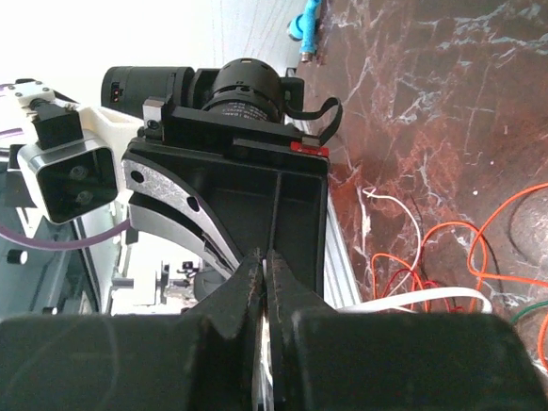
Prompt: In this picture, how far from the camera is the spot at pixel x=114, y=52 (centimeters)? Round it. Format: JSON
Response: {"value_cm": 74}

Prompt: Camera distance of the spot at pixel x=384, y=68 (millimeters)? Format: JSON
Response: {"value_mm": 414}

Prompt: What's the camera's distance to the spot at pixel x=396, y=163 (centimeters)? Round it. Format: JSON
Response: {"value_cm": 38}

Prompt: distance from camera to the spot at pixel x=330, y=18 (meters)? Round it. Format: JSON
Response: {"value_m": 0.59}

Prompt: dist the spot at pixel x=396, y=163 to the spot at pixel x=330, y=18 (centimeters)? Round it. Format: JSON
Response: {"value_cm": 33}

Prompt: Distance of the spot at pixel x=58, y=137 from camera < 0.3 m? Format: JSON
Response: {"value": true}

